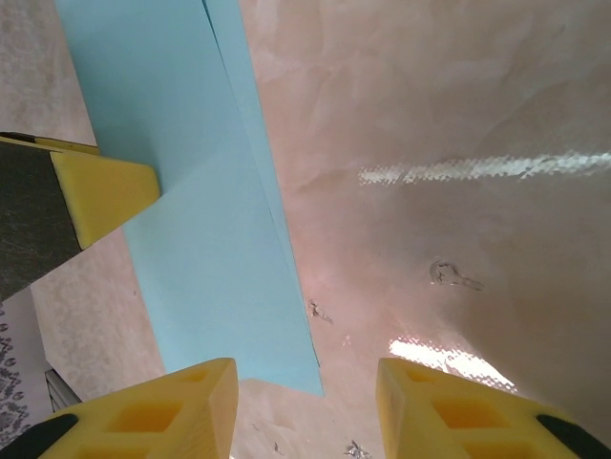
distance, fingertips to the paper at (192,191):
4.8 inches
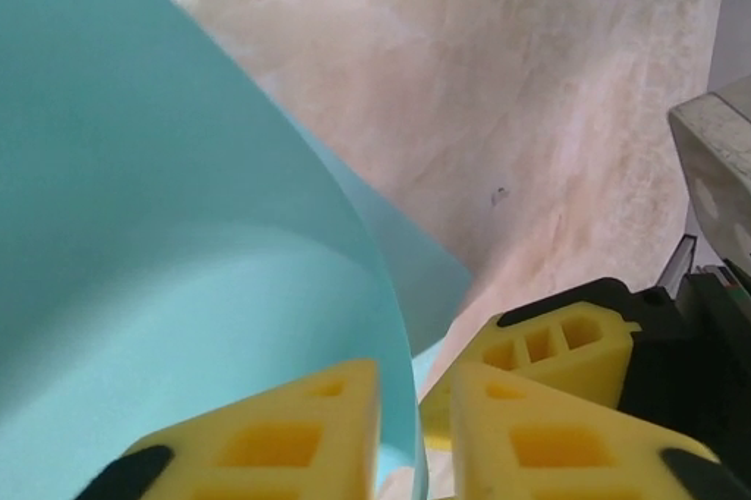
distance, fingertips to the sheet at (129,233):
2.1 inches
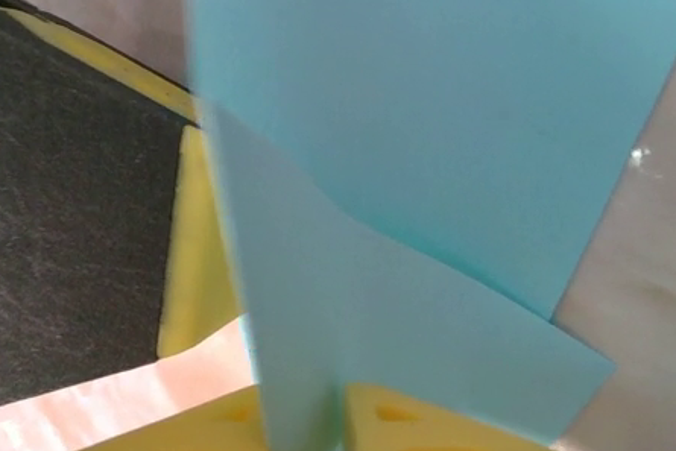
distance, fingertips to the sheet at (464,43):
2.7 inches
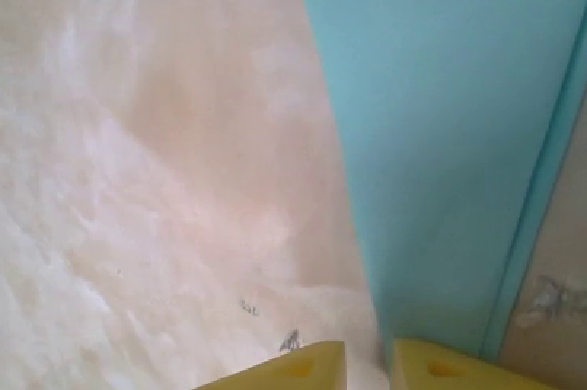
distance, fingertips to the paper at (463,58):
2.0 inches
